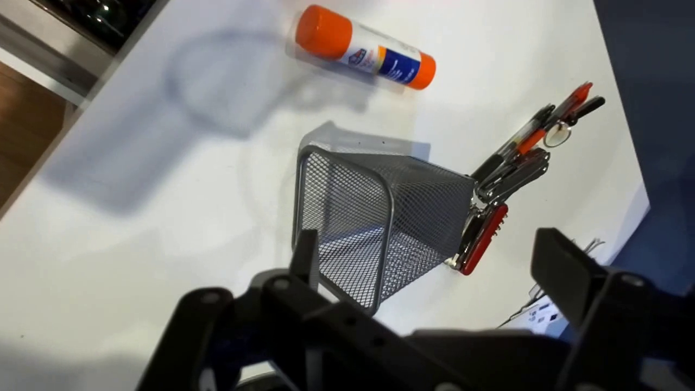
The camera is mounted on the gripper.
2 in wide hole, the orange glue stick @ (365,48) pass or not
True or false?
True.

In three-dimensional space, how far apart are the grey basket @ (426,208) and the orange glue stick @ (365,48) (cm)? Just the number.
11.3

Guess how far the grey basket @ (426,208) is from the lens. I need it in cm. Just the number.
26.7

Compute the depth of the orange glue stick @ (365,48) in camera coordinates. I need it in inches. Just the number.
10.3

